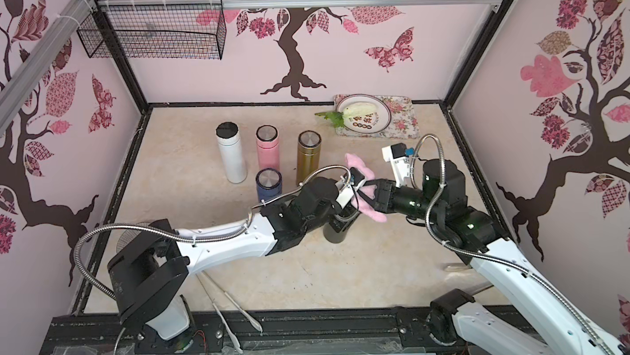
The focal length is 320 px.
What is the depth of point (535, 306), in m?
0.453
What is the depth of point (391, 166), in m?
0.673
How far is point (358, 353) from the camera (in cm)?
72.6
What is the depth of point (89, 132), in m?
0.941
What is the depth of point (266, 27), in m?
1.046
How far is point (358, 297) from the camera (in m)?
0.809
